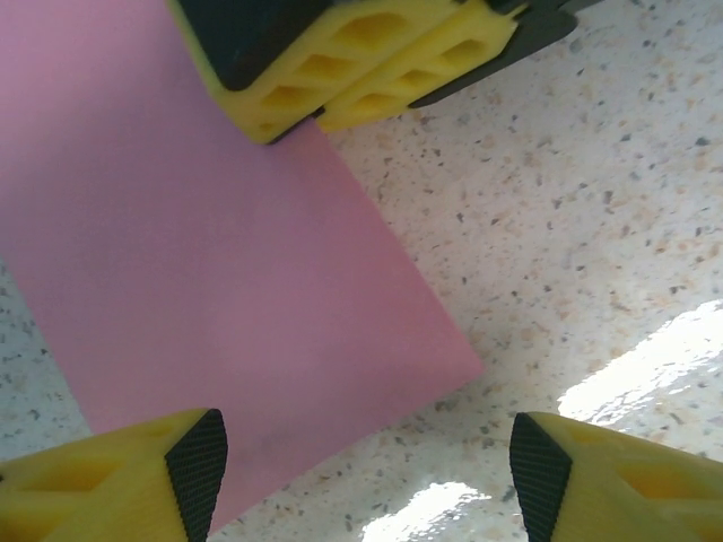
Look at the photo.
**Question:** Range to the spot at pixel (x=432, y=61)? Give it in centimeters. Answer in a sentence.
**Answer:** From the lens, the spot at pixel (x=432, y=61) is about 8.3cm away.

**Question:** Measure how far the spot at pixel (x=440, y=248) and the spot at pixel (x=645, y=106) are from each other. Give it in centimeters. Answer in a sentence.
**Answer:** The straight-line distance between the spot at pixel (x=440, y=248) and the spot at pixel (x=645, y=106) is 6.4cm.

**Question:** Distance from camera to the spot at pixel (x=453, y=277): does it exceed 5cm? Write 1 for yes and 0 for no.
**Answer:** 1

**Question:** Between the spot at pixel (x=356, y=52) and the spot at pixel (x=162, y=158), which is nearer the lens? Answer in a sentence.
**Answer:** The nearer to the camera, of the spot at pixel (x=162, y=158) and the spot at pixel (x=356, y=52), is the spot at pixel (x=356, y=52).

